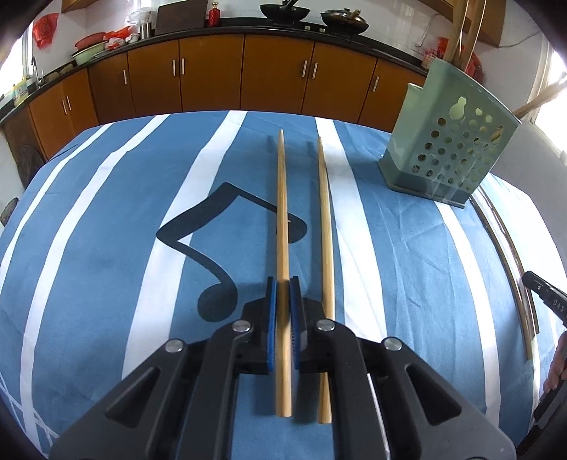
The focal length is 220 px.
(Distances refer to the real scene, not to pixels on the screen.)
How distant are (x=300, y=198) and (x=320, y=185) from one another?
0.02m

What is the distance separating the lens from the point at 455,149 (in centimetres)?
15.2

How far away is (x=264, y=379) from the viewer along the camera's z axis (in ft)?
0.31

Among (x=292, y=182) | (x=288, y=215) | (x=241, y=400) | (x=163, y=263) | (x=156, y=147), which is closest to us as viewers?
(x=241, y=400)

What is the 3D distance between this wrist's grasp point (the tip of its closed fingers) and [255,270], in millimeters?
20

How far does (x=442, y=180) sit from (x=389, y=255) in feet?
0.40

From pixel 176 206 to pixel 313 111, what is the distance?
129.0cm

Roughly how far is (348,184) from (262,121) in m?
0.16

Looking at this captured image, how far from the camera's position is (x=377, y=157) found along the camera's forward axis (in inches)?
9.57

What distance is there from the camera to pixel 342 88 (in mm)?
1056

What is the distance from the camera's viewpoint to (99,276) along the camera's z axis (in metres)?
0.11

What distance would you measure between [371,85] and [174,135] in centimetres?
128.0

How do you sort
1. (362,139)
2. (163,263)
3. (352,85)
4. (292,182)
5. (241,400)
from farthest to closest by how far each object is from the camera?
(352,85) > (362,139) > (292,182) > (163,263) > (241,400)

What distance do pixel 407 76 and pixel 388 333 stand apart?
147.4 centimetres

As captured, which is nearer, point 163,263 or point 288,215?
point 163,263

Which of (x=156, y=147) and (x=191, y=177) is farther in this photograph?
(x=156, y=147)

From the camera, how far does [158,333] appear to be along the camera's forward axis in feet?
0.33

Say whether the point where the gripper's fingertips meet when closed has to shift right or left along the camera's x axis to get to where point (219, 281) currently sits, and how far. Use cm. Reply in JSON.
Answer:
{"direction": "left", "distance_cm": 3.8}

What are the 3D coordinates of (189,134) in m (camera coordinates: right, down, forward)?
(-0.116, -0.119, 0.234)

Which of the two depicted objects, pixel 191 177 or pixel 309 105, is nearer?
pixel 191 177

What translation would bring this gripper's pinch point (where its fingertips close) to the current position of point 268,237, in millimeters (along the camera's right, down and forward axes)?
(-10, -31, 20)

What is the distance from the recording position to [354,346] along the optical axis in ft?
0.20

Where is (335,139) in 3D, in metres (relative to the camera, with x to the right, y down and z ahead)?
(0.067, -0.119, 0.258)

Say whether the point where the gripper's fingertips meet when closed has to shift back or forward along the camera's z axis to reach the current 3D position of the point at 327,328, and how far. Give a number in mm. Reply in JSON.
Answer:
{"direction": "back", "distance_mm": 59}

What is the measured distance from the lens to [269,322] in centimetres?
7.7

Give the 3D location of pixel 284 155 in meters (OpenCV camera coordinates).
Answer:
(0.001, -0.078, 0.214)

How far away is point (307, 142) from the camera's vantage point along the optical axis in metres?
0.24
